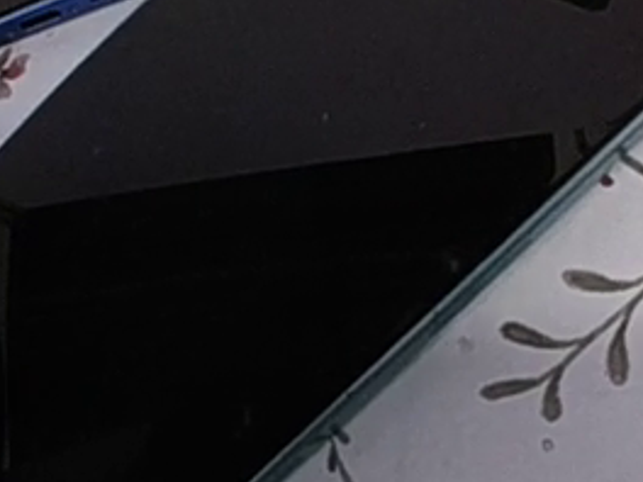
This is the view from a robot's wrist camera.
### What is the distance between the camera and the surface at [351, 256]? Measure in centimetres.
11 cm

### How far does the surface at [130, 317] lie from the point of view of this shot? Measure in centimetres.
11 cm

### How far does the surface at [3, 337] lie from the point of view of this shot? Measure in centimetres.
12 cm

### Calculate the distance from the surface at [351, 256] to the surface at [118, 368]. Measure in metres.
0.04 m

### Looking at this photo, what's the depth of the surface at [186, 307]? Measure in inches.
4 in

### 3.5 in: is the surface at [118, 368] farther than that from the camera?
yes

